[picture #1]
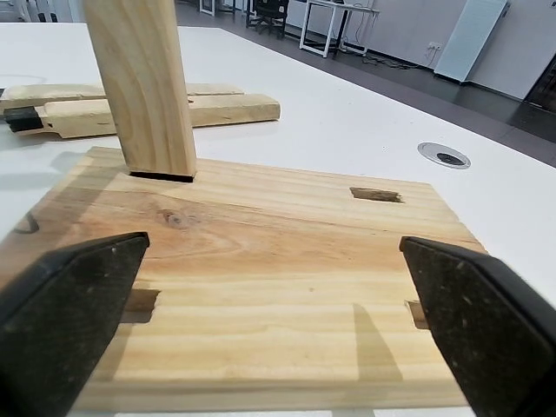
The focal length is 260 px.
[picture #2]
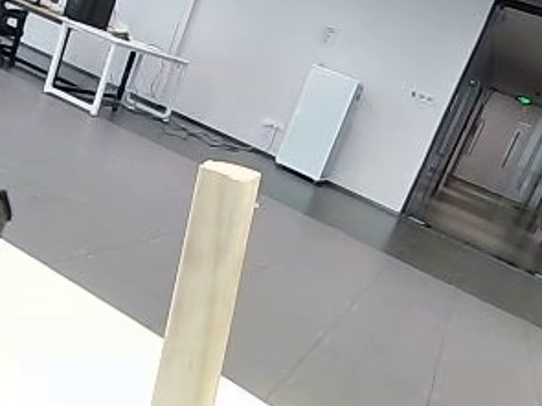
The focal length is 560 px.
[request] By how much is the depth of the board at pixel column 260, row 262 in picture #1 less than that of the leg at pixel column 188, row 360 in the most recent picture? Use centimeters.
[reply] 7.0cm
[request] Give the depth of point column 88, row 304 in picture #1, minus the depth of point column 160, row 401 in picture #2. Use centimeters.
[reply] -12.6cm
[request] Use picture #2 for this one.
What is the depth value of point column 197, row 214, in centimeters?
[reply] about 19.3cm
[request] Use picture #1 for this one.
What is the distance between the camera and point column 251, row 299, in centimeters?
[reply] about 10.9cm
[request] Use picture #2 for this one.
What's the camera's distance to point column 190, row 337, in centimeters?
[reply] about 19.3cm
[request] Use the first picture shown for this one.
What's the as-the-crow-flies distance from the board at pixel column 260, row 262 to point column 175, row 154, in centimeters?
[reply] about 8.5cm
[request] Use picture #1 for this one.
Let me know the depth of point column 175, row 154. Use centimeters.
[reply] about 15.6cm
